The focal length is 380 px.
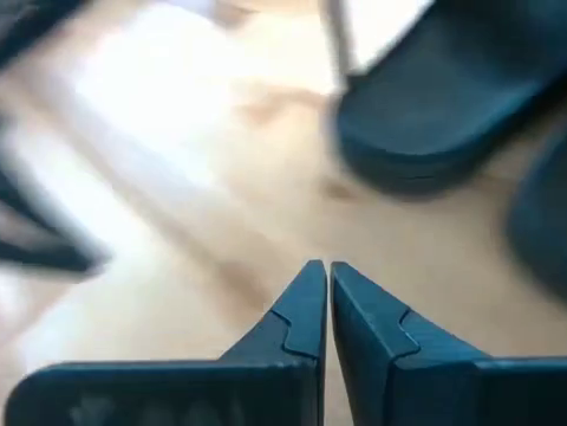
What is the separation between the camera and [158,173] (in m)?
0.240

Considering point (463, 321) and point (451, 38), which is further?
point (451, 38)

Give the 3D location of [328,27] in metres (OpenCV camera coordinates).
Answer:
(0.031, -0.127, 0.261)

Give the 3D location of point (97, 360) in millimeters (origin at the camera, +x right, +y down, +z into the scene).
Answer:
(-92, 73, 193)

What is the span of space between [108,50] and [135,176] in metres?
0.164

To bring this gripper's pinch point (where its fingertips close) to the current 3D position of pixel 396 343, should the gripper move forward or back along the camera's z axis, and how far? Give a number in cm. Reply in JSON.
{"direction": "back", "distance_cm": 4.6}

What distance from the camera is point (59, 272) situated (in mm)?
147

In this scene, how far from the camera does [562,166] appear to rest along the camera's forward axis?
138 millimetres

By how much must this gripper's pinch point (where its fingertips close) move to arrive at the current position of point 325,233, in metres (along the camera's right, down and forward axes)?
(0.005, -0.009, 0.076)

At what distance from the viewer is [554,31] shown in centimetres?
17.6

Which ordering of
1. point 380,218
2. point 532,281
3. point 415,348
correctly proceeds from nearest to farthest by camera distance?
point 415,348
point 532,281
point 380,218

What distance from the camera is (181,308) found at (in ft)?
0.617

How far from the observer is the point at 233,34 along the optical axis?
0.292 m

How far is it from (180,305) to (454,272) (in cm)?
12.7

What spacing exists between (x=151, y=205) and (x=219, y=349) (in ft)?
0.324

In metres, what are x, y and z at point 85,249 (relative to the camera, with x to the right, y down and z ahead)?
(-0.077, 0.014, 0.152)

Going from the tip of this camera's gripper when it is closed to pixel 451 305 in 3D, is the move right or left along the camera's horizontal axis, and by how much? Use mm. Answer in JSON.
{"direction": "right", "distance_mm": 52}

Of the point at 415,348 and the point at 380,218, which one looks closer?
the point at 415,348

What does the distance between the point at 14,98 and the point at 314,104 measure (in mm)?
286

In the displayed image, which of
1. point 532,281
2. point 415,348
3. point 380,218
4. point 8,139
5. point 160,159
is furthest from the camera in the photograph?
point 8,139

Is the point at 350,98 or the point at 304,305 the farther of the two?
the point at 350,98

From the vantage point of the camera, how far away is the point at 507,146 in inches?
6.91

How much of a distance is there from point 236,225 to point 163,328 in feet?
0.200

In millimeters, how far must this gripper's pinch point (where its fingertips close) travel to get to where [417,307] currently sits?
64

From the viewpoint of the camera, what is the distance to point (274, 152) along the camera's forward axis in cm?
22.0

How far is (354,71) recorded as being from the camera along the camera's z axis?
0.232m

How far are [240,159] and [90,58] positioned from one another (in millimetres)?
213
